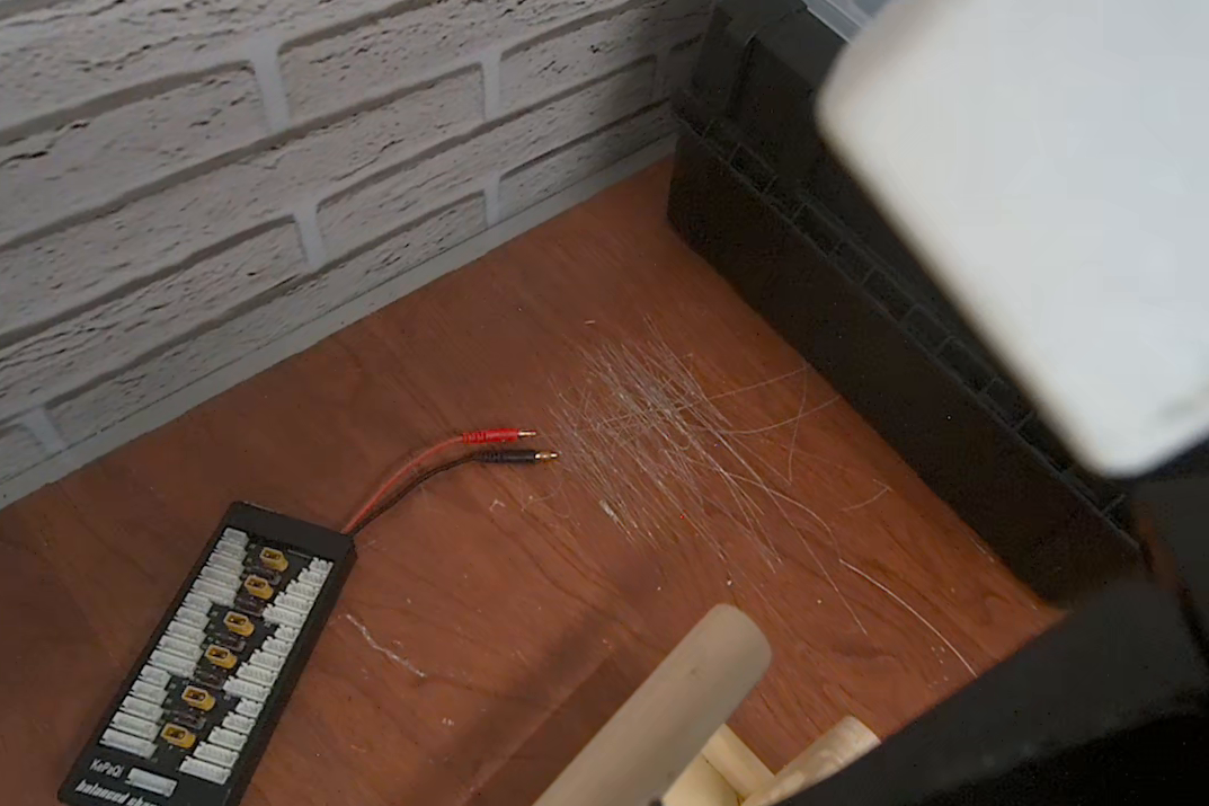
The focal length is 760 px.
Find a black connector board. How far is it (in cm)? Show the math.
Pixel: (170, 755)
Edge pixels: (148, 641), (283, 708)
Span in pixels = sqrt((283 - 148)^2 + (708 - 641)^2) = 151 px
Physical span ≈ 7.2 cm
Distance = focal length * physical span / span in pixels = 760 * 7.2 / 151 = 36.2 cm
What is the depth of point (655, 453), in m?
0.487
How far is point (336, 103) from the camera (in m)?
0.432
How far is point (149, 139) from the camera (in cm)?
37.1
